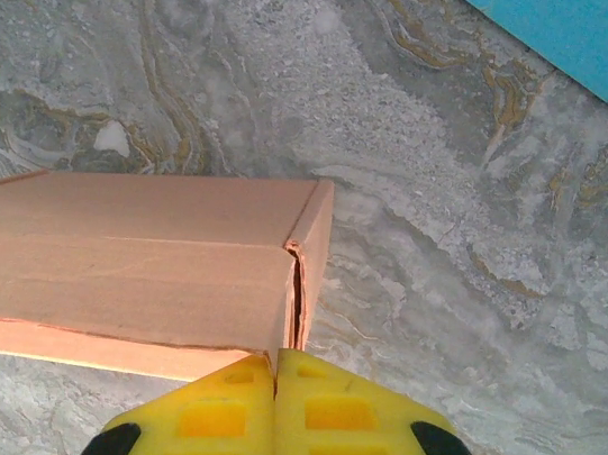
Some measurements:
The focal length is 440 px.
What is the lateral distance, with direction, from the gripper tips to the box @ column 157, row 275? Reply in plain English.
The left/right displacement of the box @ column 157, row 275 relative to the tool tip is 1.2in to the left.
How much farther forward along the tool axis is the box @ column 157, row 275 than the fingertips? Reply in plain English.
For the fingertips to be even with the box @ column 157, row 275, the arm must advance 1.0in.
